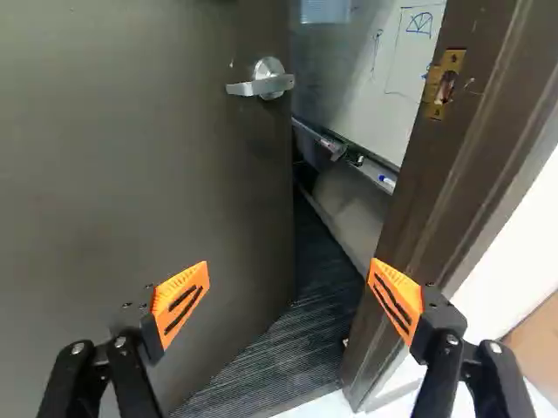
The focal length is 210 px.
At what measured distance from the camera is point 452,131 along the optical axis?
230 millimetres

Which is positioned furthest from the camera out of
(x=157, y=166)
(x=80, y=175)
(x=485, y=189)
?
(x=157, y=166)

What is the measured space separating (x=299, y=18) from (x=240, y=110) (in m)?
1.179

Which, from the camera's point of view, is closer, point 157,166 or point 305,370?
point 157,166

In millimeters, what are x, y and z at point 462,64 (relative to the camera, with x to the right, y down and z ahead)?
(182, -157, 208)

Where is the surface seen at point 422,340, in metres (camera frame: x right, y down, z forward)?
(0.074, 0.068, 0.112)

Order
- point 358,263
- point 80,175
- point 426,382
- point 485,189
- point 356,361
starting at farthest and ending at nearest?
point 358,263
point 356,361
point 80,175
point 485,189
point 426,382

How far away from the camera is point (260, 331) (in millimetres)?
969

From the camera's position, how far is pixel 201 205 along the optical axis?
0.494 meters

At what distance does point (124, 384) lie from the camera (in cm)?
8.2

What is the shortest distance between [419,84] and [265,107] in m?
0.449

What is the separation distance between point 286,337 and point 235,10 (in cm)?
112.4

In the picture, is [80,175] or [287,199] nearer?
[80,175]

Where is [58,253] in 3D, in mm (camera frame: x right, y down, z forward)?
(-394, 64, 349)

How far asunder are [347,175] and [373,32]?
0.713 metres

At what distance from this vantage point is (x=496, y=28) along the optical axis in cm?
17.1

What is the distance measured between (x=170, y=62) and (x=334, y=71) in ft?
2.853

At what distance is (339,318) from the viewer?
3.381ft

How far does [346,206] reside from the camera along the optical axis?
4.451 feet

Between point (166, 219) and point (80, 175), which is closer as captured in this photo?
point (80, 175)

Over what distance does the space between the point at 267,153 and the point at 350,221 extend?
3.002ft

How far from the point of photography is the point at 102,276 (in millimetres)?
407

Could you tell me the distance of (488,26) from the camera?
0.580ft
